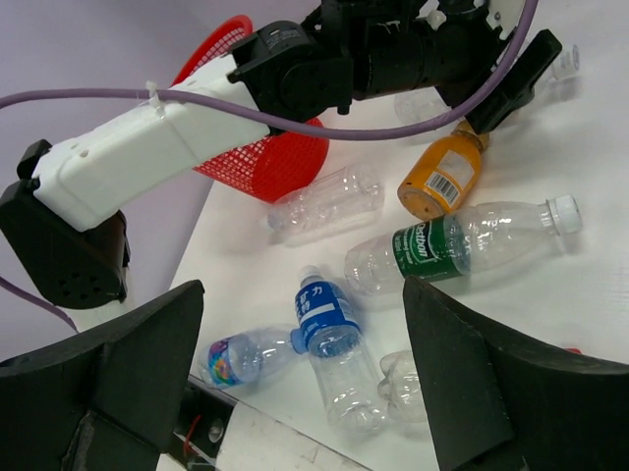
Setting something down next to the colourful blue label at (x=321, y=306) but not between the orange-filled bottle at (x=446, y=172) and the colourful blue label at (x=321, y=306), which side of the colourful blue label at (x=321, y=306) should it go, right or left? Left
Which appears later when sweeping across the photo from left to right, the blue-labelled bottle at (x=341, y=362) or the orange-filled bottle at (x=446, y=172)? The orange-filled bottle
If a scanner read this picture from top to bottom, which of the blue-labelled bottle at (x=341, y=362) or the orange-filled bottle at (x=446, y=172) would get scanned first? The orange-filled bottle
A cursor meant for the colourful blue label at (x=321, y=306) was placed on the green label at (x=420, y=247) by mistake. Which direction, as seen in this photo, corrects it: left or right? Left
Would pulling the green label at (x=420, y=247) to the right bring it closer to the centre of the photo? No
